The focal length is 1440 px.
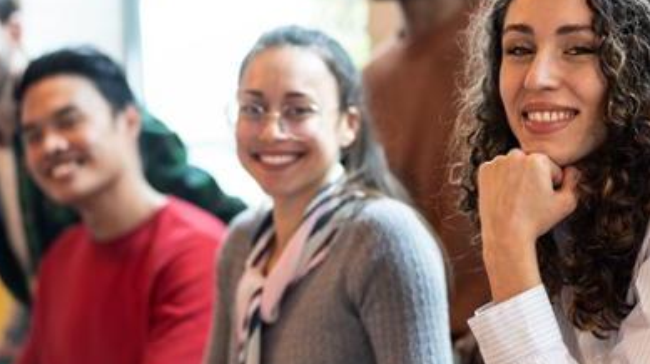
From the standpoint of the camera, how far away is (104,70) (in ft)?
9.22

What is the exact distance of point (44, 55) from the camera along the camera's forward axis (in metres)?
2.80

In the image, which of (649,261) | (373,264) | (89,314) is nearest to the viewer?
(649,261)

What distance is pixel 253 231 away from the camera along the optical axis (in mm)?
2249

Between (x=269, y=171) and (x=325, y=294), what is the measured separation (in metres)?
0.22

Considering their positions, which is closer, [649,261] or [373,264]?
[649,261]

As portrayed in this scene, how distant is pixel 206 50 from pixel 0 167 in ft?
2.77

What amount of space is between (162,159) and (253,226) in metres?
0.87

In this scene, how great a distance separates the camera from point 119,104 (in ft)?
9.22

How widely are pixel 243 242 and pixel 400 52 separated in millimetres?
748

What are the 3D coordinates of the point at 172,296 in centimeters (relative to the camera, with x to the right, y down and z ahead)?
(-27, 20, 252)

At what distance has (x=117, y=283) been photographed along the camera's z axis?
2.65m

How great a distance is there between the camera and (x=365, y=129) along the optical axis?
7.22ft

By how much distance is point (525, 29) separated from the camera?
1.51 meters

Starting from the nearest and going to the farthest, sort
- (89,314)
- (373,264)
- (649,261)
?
(649,261) < (373,264) < (89,314)

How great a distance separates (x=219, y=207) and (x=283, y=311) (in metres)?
0.98

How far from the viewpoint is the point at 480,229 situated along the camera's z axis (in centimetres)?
162

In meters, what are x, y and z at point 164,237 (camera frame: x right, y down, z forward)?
(-0.29, 0.10, 2.59)

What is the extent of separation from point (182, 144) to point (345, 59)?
3.35 ft

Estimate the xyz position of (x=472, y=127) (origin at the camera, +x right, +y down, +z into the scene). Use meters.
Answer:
(0.17, -0.06, 1.69)

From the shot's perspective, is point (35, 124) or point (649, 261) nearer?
point (649, 261)

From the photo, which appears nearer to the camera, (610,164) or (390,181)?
(610,164)

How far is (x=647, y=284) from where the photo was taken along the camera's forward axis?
1386mm
